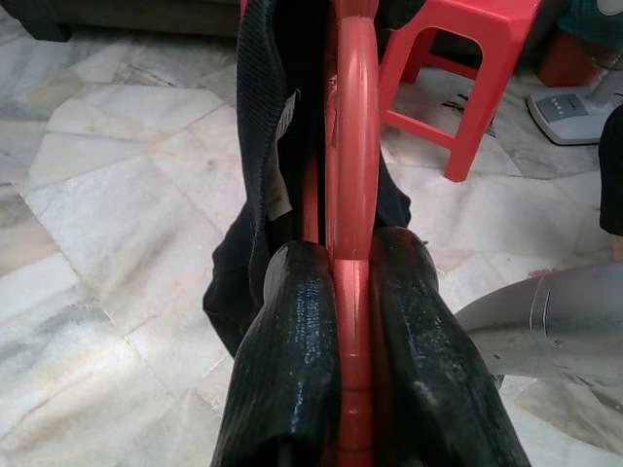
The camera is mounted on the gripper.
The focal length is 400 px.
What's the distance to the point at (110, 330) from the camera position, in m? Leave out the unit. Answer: 0.841
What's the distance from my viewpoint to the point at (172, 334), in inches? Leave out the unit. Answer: 33.1
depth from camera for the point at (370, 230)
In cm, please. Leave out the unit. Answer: 8.1
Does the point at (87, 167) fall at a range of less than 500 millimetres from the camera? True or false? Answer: false
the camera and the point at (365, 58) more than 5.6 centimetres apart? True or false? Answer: true
